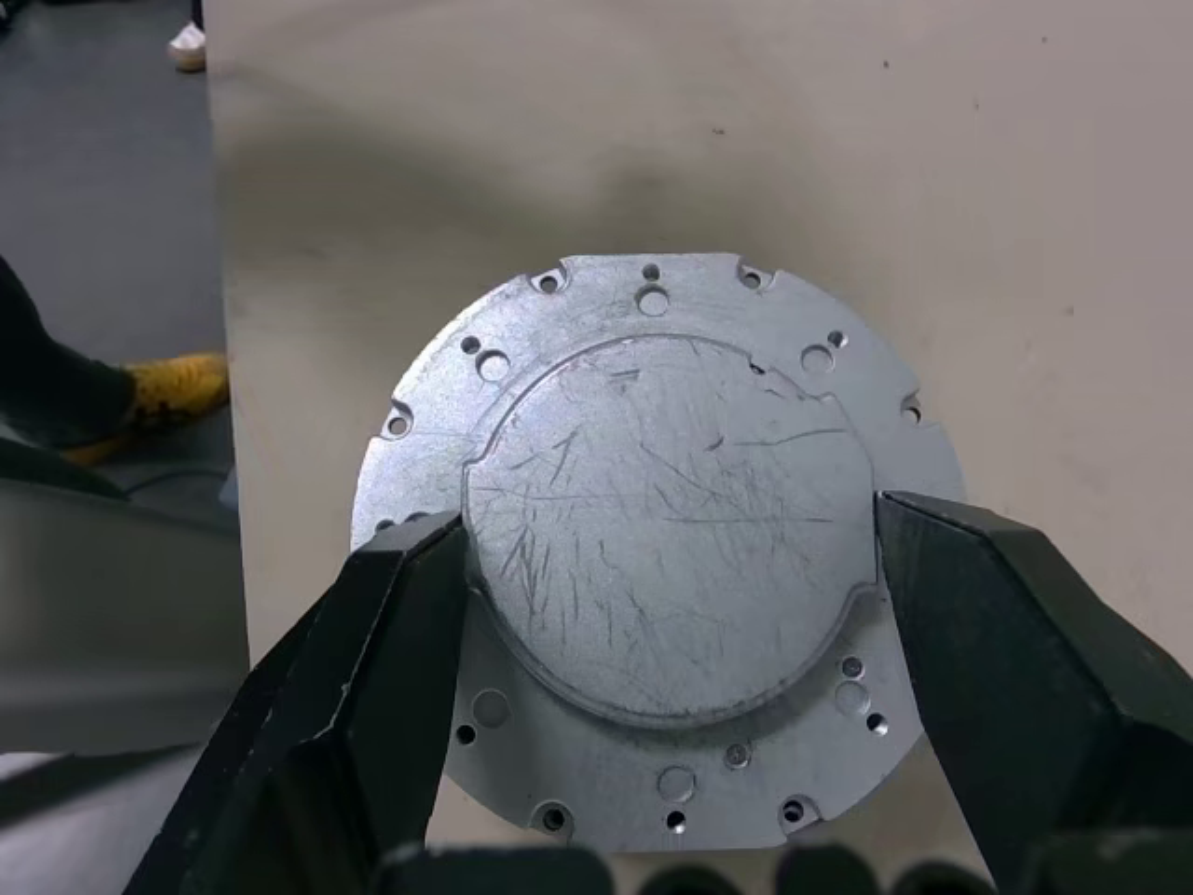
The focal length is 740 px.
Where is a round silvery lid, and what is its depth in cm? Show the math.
Location: (664, 437)
Edges: (358, 496), (881, 590)
Span in the image = √((881 − 358)² + (590 − 496)²) = 531 px
True span ≈ 7.1 cm
Depth = focal length × true span ÷ span in the image = 740 × 7.1 ÷ 531 = 9.9 cm
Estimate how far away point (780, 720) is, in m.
0.093
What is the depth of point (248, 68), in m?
0.213
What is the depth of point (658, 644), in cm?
9.2
